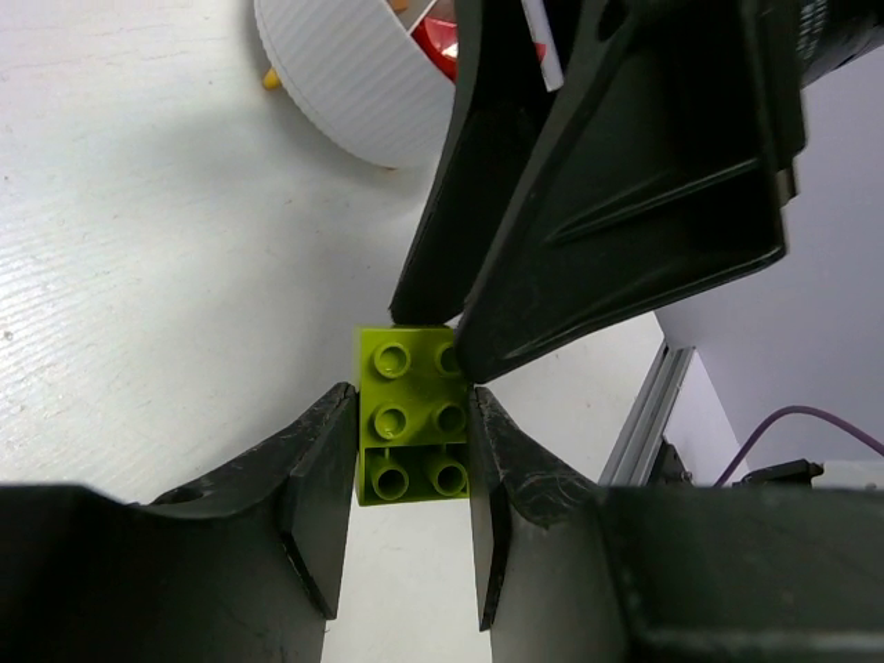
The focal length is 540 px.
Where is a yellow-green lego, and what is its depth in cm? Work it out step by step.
Location: (412, 386)
Endpoints: (412, 328), (412, 500)
Size in the image = 500 − 328 = 172 px
Actual size ≈ 4.7 cm
Distance from the camera = focal length × actual size ÷ size in the image = 540 × 4.7 ÷ 172 = 14.8 cm
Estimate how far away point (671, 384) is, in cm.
62.0
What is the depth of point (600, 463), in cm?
45.6
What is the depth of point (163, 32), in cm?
25.4
